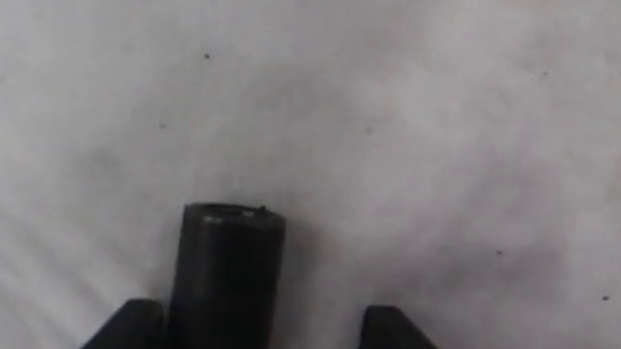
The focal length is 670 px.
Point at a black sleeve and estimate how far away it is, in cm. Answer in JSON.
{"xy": [221, 310], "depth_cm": 10.5}
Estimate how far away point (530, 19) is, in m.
0.11
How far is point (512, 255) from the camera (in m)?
0.12
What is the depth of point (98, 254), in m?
0.12
